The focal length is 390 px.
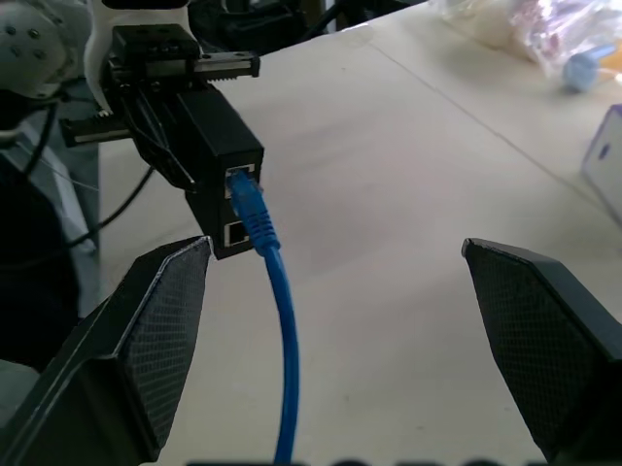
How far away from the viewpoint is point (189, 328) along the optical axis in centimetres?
8.3

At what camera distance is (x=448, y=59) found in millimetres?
481

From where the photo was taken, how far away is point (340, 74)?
1.627 feet

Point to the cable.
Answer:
(291, 342)

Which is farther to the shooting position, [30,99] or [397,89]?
[397,89]

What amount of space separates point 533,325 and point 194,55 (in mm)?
170

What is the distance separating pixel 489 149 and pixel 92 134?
331 mm

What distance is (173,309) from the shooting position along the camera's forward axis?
75mm

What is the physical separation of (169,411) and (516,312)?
0.233 ft

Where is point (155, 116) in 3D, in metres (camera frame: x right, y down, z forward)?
(-0.063, -0.049, 0.160)

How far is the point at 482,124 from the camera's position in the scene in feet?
1.28

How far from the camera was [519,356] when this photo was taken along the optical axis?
0.251ft

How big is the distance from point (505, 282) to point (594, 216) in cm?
27.5

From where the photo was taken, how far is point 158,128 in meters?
0.16

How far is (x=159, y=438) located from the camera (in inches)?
2.63

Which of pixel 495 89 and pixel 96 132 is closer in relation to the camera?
pixel 96 132

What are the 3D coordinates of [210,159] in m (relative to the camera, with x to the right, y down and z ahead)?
(-0.034, -0.026, 0.138)
